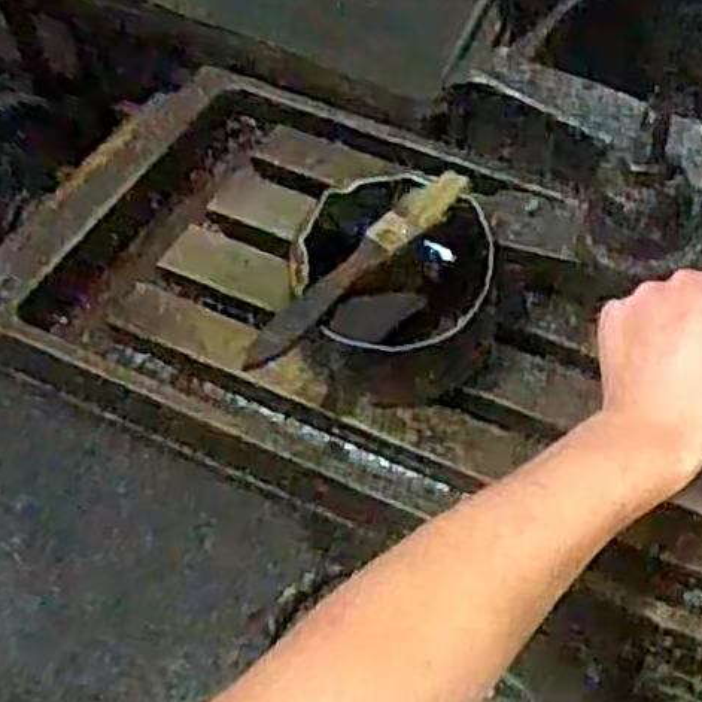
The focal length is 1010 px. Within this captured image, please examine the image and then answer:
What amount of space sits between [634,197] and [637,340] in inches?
2.90

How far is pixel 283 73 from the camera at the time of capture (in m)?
1.09

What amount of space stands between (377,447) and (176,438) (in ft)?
0.36

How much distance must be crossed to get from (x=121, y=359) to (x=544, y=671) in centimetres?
30.2

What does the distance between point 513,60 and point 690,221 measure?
0.735 feet

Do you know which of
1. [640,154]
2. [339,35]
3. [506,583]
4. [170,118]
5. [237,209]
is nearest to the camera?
[506,583]

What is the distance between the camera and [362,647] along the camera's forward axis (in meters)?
0.32

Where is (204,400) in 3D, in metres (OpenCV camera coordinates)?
(-0.076, 0.026, 0.548)

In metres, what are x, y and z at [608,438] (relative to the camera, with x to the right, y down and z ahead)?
(0.107, 0.036, 0.410)

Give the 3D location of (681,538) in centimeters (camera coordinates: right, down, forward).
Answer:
(15.6, 8.9, 46.3)

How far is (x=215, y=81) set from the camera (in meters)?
0.70

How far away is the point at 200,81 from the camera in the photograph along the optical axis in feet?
2.30

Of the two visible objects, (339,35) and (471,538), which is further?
(339,35)

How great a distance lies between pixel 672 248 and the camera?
1.575ft

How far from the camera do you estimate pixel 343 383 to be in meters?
0.52

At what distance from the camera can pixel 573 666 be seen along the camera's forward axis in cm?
58.2

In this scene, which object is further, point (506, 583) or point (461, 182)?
point (461, 182)

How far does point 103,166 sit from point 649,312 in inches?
14.63

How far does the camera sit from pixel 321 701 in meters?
0.30

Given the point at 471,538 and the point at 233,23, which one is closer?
the point at 471,538

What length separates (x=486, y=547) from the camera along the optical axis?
14.17 inches

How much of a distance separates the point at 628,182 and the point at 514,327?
104mm

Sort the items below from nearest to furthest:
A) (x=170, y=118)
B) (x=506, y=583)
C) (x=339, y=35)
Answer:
(x=506, y=583) → (x=170, y=118) → (x=339, y=35)
